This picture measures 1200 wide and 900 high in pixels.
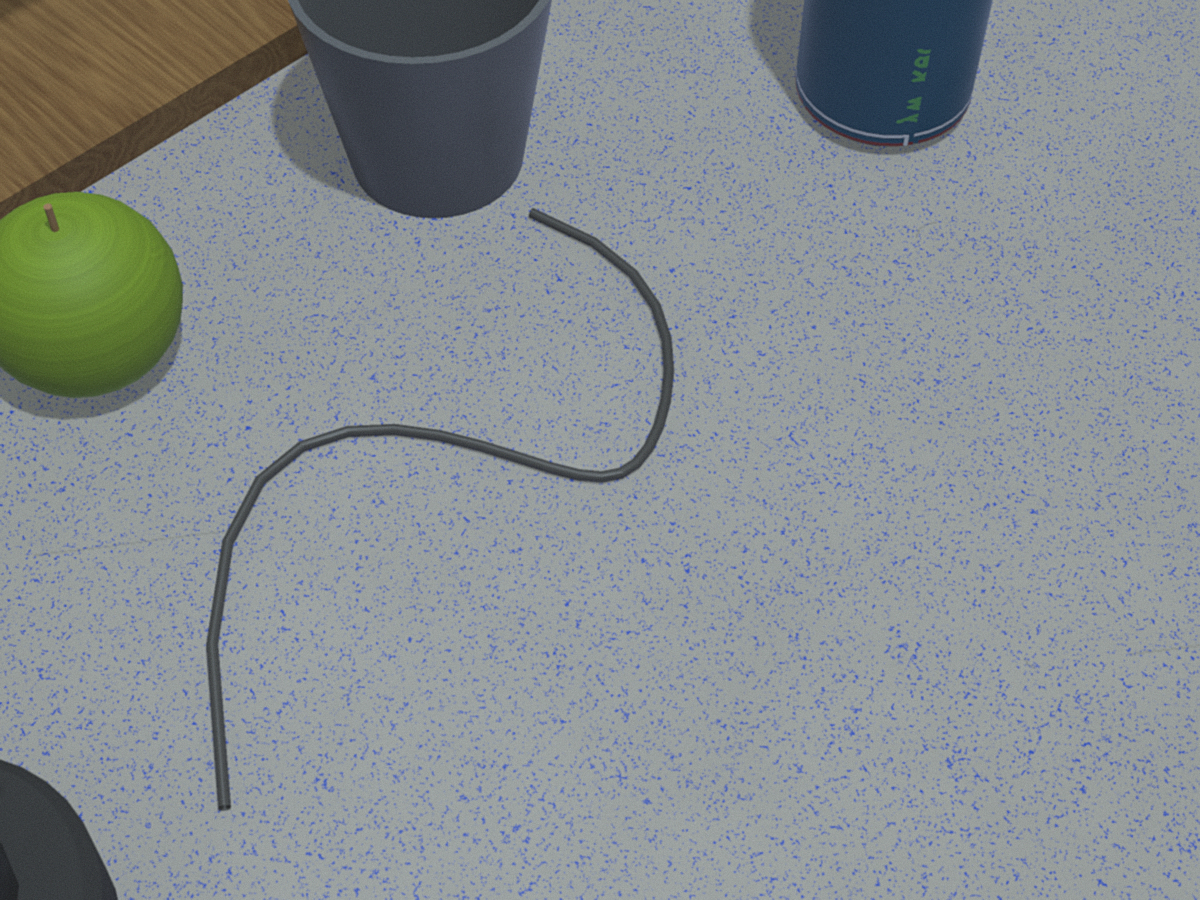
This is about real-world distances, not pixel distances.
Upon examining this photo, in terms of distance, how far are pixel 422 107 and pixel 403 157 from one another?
3.0 cm

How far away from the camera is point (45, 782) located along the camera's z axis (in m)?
0.50

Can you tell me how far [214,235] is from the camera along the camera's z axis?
66.3cm

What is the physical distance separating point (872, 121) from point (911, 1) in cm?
5.6

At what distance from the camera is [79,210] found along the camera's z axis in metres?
0.59

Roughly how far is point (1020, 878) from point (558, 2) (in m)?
0.39

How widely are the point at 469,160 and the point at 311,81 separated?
102 mm

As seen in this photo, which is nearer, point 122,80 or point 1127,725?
point 1127,725

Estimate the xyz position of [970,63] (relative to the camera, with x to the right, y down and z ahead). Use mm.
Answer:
(132, -138, 666)

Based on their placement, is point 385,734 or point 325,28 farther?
point 325,28

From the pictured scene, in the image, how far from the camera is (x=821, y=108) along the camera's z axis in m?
0.68

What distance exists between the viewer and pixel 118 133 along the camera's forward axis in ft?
2.20

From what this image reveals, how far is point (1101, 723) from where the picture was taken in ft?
1.80

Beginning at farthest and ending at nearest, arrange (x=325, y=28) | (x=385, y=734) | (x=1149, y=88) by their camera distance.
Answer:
1. (x=1149, y=88)
2. (x=325, y=28)
3. (x=385, y=734)

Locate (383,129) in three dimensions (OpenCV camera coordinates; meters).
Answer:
(-0.072, -0.107, 0.626)

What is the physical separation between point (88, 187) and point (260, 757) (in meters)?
0.24

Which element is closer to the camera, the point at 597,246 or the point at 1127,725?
the point at 1127,725

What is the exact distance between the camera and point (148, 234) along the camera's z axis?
0.59m

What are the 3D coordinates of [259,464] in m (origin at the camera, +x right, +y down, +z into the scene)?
(-0.110, 0.005, 0.604)

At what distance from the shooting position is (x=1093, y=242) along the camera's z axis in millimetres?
662

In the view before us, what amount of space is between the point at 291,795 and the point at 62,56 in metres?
0.31

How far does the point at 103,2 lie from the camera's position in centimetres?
71.2

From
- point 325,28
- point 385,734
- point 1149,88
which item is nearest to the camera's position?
point 385,734
